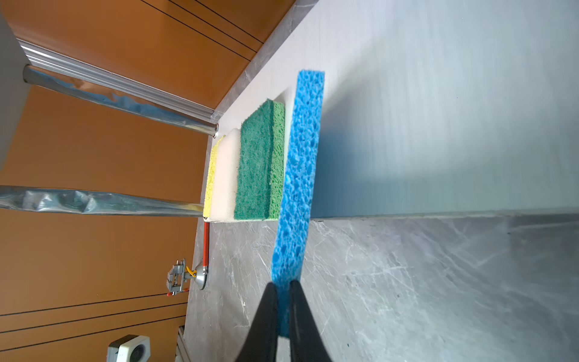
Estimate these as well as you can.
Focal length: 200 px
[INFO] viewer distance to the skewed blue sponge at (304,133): 11 centimeters
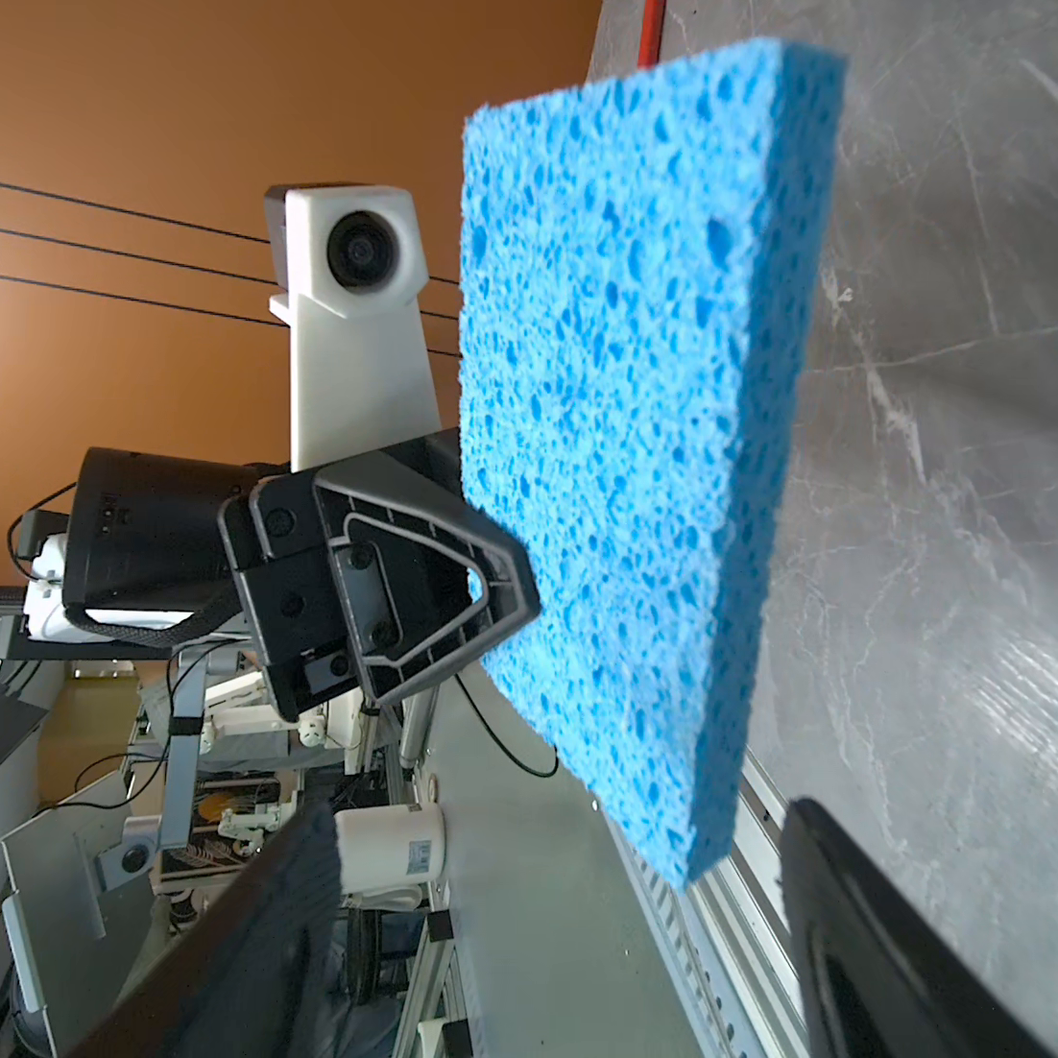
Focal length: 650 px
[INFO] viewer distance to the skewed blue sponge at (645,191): 10 centimeters
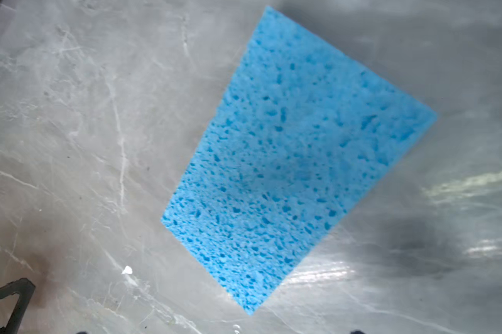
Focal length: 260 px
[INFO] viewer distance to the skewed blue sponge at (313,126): 11 centimeters
